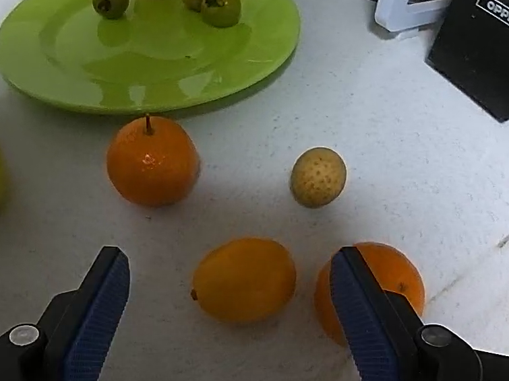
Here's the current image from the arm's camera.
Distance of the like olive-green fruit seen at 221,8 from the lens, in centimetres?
The estimated depth of the like olive-green fruit seen at 221,8 from the camera is 28.2 cm.
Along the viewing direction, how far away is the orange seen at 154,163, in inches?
From where the picture was taken, the orange seen at 154,163 is about 6.7 in away.
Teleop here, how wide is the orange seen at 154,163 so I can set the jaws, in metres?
The orange seen at 154,163 has a width of 0.040 m.
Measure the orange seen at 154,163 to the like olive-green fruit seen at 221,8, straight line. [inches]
The straight-line distance between the orange seen at 154,163 and the like olive-green fruit seen at 221,8 is 6.0 in.
